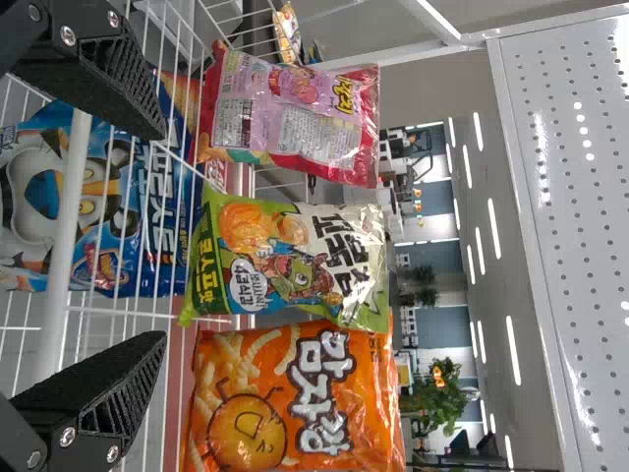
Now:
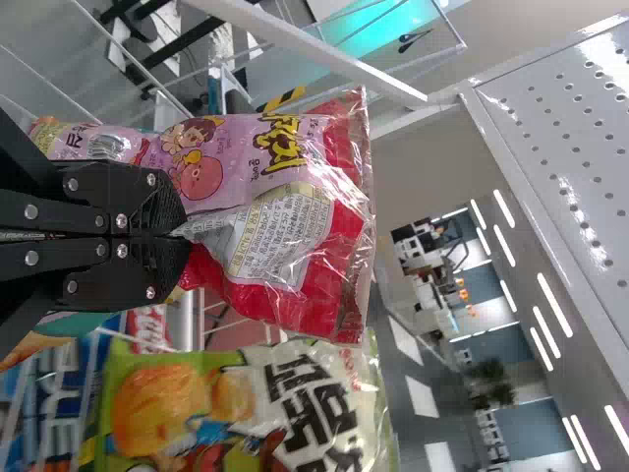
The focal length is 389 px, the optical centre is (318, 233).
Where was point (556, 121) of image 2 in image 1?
[547, 84]
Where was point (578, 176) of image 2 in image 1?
[547, 129]
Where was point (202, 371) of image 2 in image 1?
[269, 212]
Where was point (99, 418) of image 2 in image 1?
[211, 228]
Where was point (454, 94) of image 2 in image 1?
[481, 40]
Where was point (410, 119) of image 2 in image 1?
[441, 52]
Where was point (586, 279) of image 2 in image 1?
[528, 198]
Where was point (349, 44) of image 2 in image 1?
out of view
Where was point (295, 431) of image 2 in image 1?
[333, 256]
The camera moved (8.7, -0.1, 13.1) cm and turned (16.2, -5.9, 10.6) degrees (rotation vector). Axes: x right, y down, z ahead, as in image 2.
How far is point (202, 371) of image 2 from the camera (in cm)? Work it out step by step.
In image 1: (269, 212)
Lens distortion: small
With the camera's turn undone = (269, 212) rotated by (-16.2, 5.9, -10.6) degrees = (316, 329)
Disparity in x = 316 - 202 = 114 px
Pixels from centre = 316 - 318 = -2 px
Depth = (focal length * move right - pixels from centre * move ahead) / disparity = (389 * 8.7 - (-2) * 13.1) / 114 = (3384.3 - (-26.2)) / 114 = 3410.5 / 114 = 29.9 cm
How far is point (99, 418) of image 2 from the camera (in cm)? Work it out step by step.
In image 1: (211, 228)
Lens distortion: small
With the camera's turn undone = (211, 228) rotated by (-16.2, 5.9, -10.6) degrees = (261, 356)
Disparity in x = 261 - 99 = 162 px
Pixels from centre = 261 - 318 = -57 px
Depth = (focal length * move right - pixels from centre * move ahead) / disparity = (389 * 8.7 - (-57) * 13.1) / 162 = (3384.3 - (-746.7)) / 162 = 4131 / 162 = 25.5 cm
